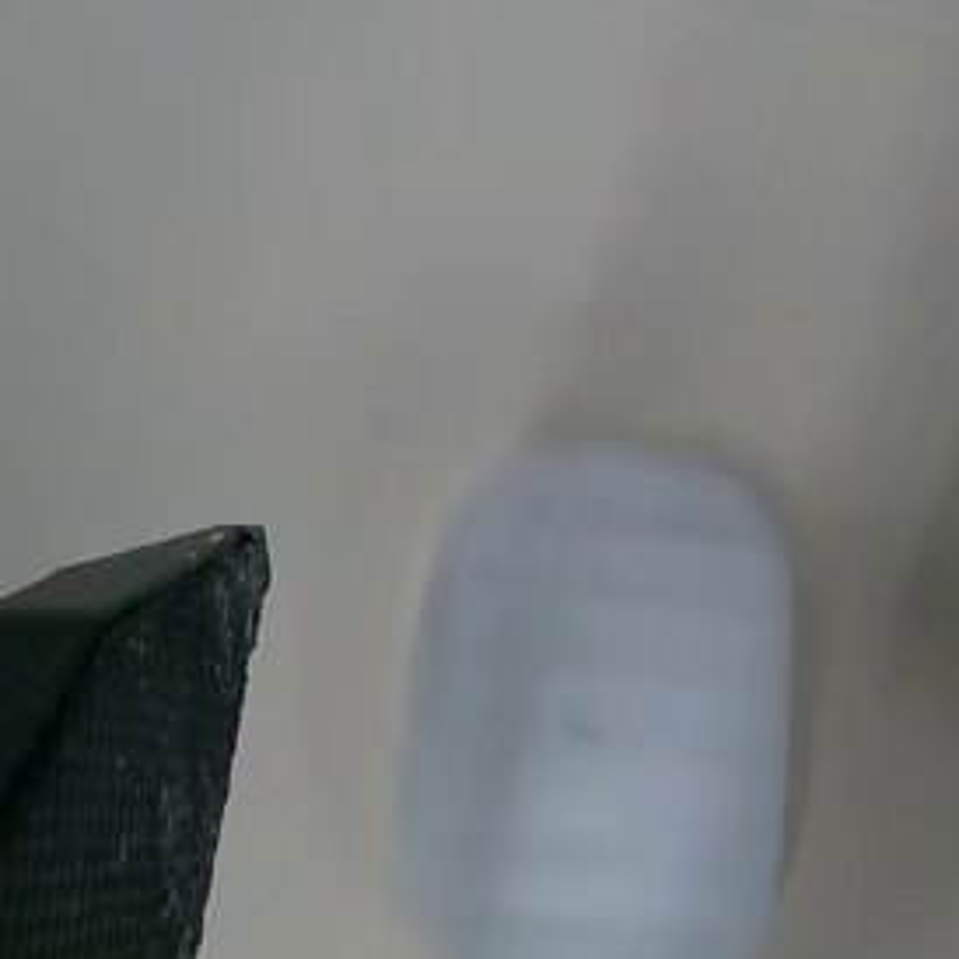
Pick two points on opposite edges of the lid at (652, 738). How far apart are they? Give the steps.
True size ≈ 4.2 cm
Edges: (409, 723), (797, 748)
Size in pixels = √((797 - 409)² + (748 - 723)²) = 389 px
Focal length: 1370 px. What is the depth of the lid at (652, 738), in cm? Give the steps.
Distance = focal length · true size / size in pixels = 1370 · 4.2 / 389 = 14.8 cm
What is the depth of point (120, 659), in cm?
7.4
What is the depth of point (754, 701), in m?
0.149
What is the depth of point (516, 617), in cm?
15.2
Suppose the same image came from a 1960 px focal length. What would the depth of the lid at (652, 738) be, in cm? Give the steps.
Distance = focal length · true size / size in pixels = 1960 · 4.2 / 389 = 21.2 cm
